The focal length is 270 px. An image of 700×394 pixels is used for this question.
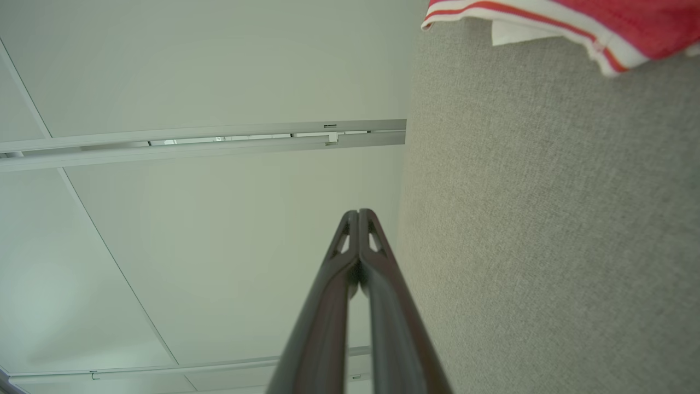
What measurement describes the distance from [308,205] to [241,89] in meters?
0.375

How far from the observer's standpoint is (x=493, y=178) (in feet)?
0.721

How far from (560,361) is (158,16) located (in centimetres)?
88.7

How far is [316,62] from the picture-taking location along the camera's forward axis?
0.674 meters

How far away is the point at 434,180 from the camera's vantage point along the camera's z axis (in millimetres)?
338

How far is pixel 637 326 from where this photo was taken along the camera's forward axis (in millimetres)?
119

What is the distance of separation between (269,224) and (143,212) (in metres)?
0.375

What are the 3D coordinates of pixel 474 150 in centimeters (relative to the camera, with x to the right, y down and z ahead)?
(11.6, -4.1, 24.7)

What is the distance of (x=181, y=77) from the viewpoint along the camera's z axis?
66.6 cm

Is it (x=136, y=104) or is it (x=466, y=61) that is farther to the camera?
(x=136, y=104)

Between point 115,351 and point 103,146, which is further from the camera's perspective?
point 115,351

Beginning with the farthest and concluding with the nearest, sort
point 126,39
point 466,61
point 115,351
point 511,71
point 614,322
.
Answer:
1. point 115,351
2. point 126,39
3. point 466,61
4. point 511,71
5. point 614,322

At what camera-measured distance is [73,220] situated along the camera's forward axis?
30.64 inches

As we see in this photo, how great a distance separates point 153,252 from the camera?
2.866ft

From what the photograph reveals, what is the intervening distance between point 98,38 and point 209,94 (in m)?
0.274

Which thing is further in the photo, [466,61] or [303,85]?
[303,85]

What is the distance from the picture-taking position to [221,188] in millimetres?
796

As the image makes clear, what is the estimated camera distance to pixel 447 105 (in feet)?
0.979

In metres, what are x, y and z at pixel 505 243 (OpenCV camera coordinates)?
(0.122, 0.038, 0.207)

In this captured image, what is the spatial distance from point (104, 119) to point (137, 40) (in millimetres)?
234

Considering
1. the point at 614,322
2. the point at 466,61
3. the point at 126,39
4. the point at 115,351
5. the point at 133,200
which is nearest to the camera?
the point at 614,322

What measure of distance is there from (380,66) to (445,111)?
45.4 centimetres

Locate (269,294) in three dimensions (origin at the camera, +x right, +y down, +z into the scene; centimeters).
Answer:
(-29.2, 37.1, 100.2)
